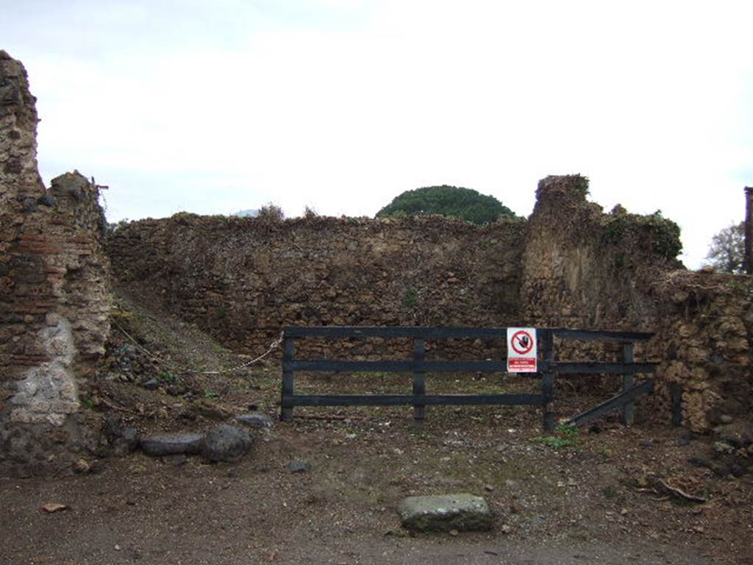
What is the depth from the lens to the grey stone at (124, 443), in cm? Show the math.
Opposite edges: (124, 427), (124, 455)
True size across the line of sight ≈ 29.5 cm
Size in pixels = 455 − 427 = 28 px
Focal length ≈ 670 px
Distance = focal length × true size / size in pixels = 670 × 29.5 / 28 = 705.9 cm
